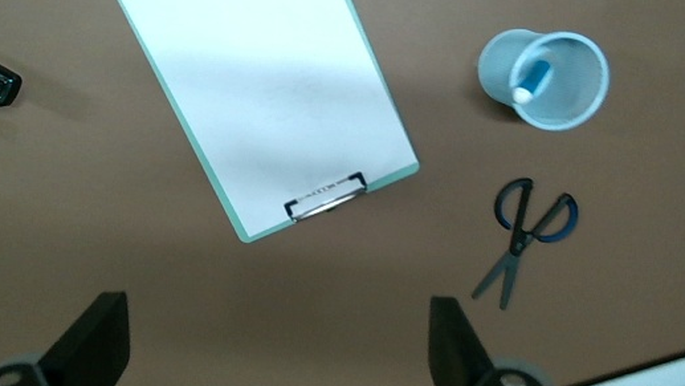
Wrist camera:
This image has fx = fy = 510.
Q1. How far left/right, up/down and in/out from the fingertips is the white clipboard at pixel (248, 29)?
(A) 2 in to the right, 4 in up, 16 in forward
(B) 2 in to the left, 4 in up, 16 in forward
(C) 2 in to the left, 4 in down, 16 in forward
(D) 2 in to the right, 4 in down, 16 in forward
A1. (B)

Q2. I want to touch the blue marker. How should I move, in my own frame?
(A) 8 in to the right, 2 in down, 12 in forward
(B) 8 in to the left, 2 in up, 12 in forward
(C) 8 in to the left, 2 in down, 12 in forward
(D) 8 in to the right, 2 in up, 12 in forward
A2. (D)

